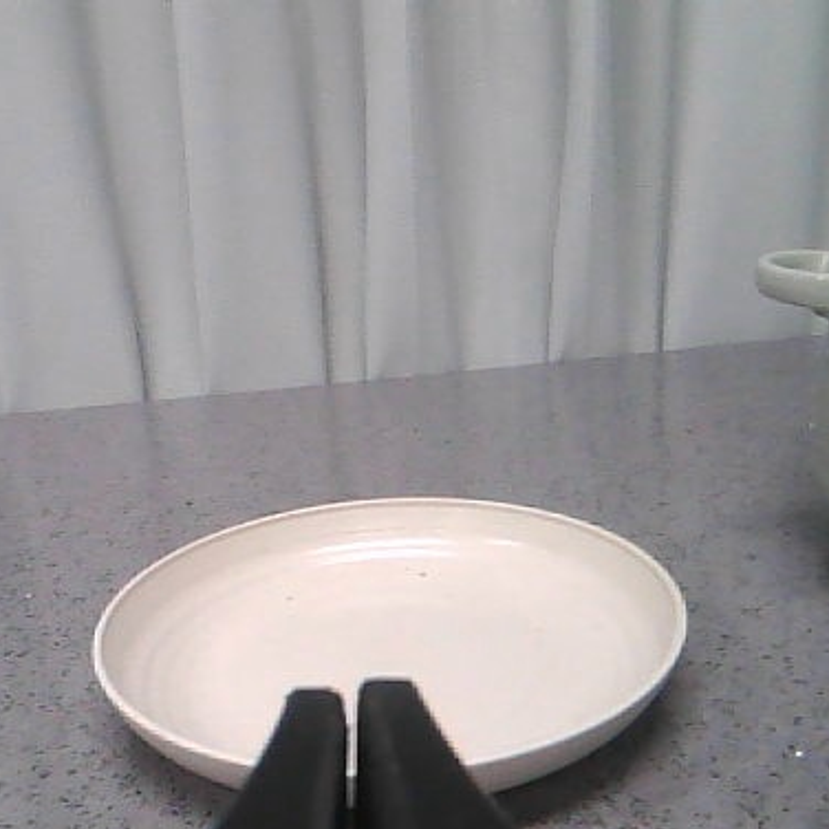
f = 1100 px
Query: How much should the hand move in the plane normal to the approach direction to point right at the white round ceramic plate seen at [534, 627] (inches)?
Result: 2.8 in right, 4.7 in down
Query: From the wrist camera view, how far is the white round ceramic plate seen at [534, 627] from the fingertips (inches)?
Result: about 11.1 in
